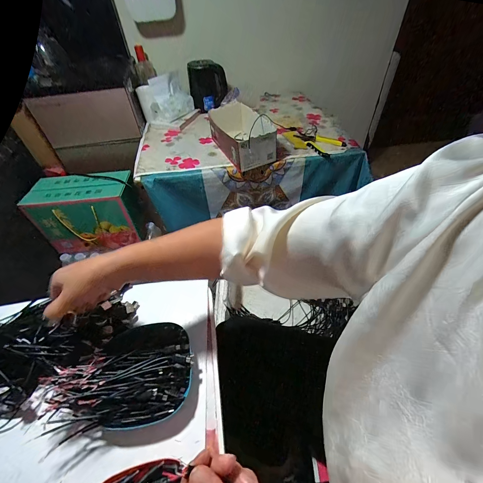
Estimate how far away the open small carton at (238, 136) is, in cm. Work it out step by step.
Edge pixels: (241, 102), (241, 172)
Real size ≈ 22.4 cm
Size in the image = 172 - 102 = 70 px
Focal length ≈ 250 px
Depth = focal length * real size / size in the image = 250 * 22.4 / 70 = 80.0 cm
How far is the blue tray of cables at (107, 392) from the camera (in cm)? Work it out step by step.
Edge pixels: (43, 399), (192, 364)
Real size ≈ 22.3 cm
Size in the image = sqrt((192 - 43)^2 + (399 - 364)^2) = 153 px
Depth = focal length * real size / size in the image = 250 * 22.3 / 153 = 36.4 cm
